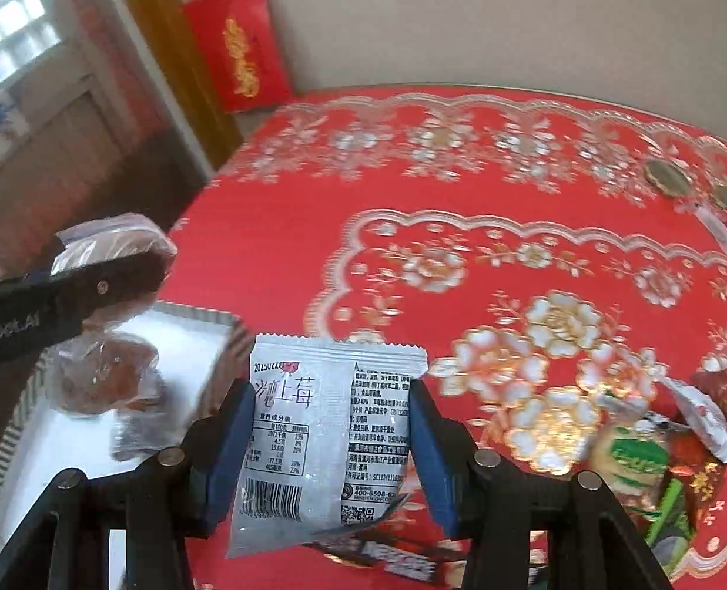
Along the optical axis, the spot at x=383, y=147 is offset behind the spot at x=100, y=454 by 18.0 cm.
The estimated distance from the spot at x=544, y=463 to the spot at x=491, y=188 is 24.8 cm.
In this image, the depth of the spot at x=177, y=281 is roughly 33.0 cm.
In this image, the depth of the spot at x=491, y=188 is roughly 32.5 cm.
